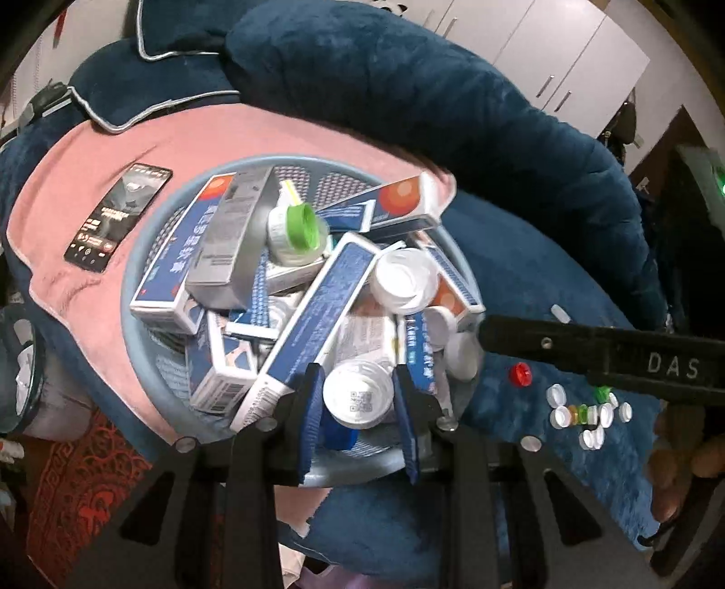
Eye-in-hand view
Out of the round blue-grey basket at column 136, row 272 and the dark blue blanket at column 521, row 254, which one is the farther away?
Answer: dark blue blanket
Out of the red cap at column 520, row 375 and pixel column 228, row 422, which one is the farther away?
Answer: red cap at column 520, row 375
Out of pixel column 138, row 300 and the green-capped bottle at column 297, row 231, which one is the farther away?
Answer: green-capped bottle at column 297, row 231
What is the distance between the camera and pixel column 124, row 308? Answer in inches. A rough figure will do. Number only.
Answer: 4
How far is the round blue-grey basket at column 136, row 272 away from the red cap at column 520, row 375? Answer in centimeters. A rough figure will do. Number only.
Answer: 36
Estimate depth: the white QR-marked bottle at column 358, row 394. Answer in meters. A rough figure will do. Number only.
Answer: 0.11
